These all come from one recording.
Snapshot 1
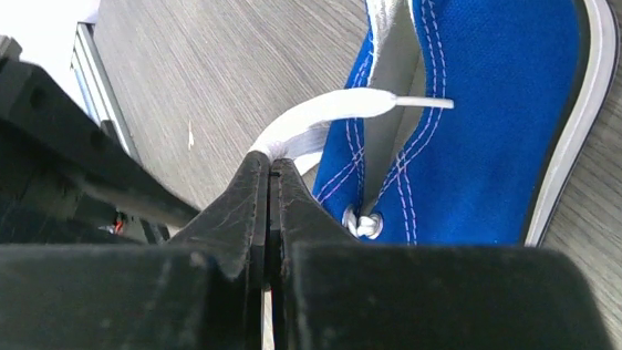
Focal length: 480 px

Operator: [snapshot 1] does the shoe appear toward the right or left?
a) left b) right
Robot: b
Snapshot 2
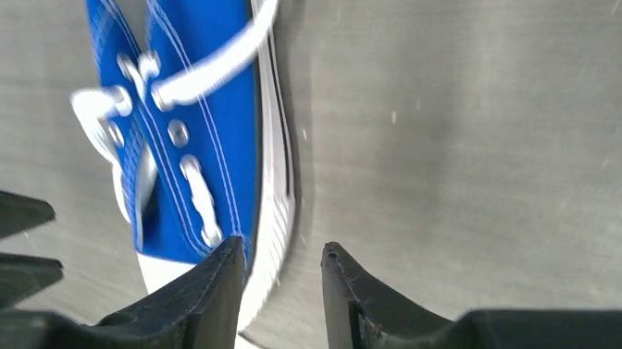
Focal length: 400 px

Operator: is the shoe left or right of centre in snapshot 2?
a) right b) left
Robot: b
